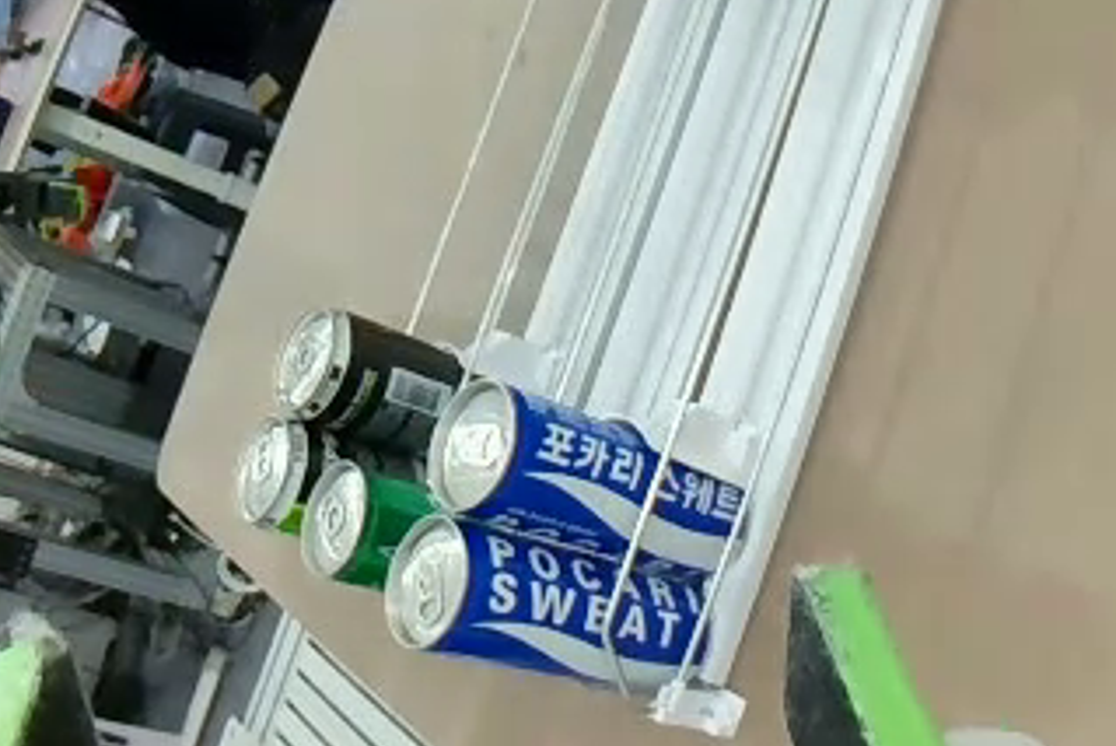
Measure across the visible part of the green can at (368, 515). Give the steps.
Physical size ≈ 4.8 cm
Edges: (345, 584), (381, 478)
Size in the image = √((381 − 345)² + (584 − 478)²) = 112 px
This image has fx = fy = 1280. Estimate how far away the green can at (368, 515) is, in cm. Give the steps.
Depth = focal length × physical size / size in the image = 1280 × 4.8 / 112 = 54.9 cm
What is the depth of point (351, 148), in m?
0.991
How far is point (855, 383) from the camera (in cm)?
52.4
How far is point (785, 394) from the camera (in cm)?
54.2
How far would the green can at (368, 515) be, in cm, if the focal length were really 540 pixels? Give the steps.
Depth = focal length × physical size / size in the image = 540 × 4.8 / 112 = 23.1 cm
